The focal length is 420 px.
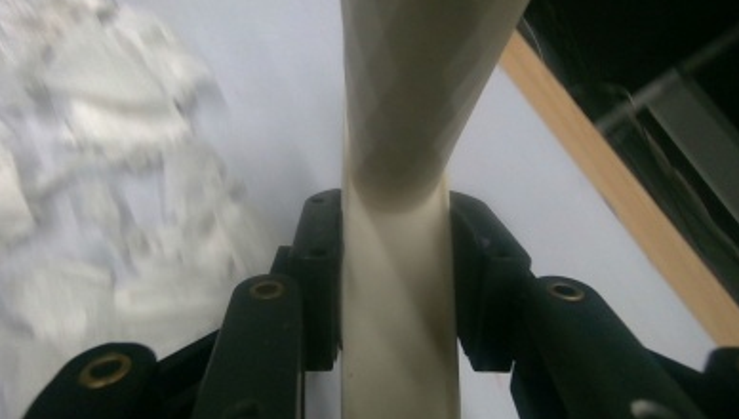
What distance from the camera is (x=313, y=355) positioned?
3.11 inches

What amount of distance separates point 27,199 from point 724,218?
1857mm

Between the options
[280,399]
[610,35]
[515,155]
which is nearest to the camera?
[280,399]

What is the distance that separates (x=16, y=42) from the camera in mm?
203

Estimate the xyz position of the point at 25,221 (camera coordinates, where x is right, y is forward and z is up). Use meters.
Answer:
(-0.146, 0.170, -0.005)

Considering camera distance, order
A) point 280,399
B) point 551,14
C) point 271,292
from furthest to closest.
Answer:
point 551,14, point 271,292, point 280,399

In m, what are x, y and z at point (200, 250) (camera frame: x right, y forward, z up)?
(-0.080, 0.194, -0.019)

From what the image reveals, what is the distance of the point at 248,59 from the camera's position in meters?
0.257

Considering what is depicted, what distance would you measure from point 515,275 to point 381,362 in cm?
3.1

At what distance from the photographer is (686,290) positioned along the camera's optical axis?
0.359 metres

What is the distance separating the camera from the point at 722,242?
151.2 cm

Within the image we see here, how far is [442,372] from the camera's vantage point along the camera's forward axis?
0.082m

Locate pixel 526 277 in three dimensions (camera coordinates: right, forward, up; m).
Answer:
(0.029, 0.078, -0.013)

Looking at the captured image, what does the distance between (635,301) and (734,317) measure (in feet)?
0.487

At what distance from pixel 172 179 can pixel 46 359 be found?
0.091m

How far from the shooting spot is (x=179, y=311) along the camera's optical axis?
178 millimetres

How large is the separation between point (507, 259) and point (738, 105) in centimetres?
160.9

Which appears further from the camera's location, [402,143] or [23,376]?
[23,376]

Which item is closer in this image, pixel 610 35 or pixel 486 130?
pixel 486 130

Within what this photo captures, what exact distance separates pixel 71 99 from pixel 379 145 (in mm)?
196

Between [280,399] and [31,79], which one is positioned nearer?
[280,399]

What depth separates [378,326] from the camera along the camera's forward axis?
0.085 meters

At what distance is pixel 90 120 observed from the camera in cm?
20.1
